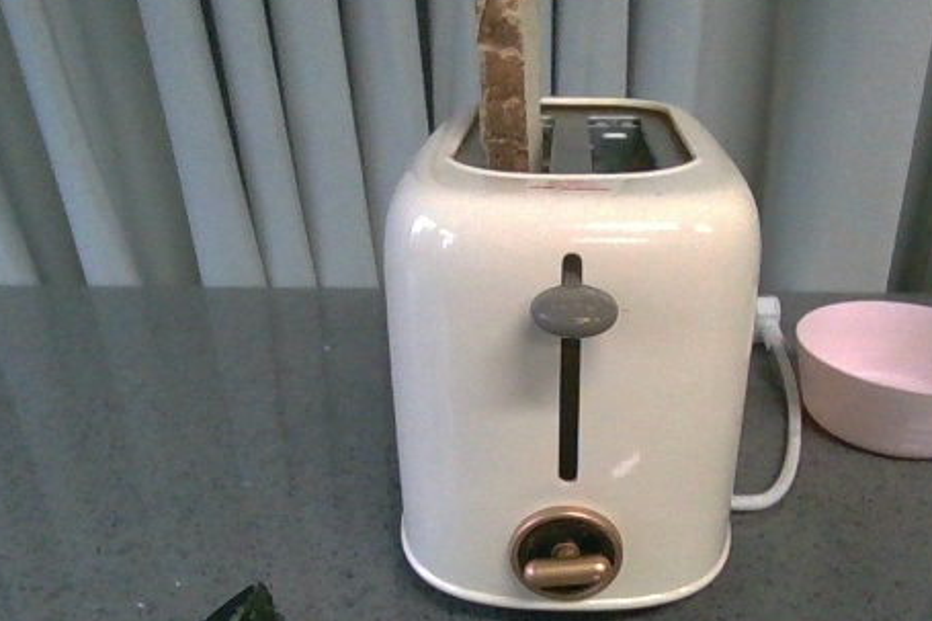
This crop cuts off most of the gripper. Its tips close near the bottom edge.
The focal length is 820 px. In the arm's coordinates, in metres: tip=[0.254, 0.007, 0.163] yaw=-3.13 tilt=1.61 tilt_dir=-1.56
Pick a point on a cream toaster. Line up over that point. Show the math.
Cream toaster: at (572, 300)
Going straight down, the gripper lands: below the image
Offset right in the image ≈ 0.003 m
Offset up in the image ≈ 0.136 m
Image right, in the arm's axes = (cos(yaw), sin(yaw)) = (cos(-3.13), sin(-3.13)) = (-1.000, -0.012)
Image up, in the arm's axes = (-sin(yaw), cos(yaw)) = (0.012, -1.000)
Move = offset right × image right + offset up × image up = 0.003 × (-1.000, -0.012) + 0.136 × (0.012, -1.000) = (-0.001, -0.136) m
New position = tip + move = (0.254, 0.007) + (-0.001, -0.136) = (0.253, -0.129) m
Distance to move = √((-0.001)² + (-0.136)²) = 0.136 m
Lined up already (within 0.02 m)? 0.136 ≥ 0.02, so no
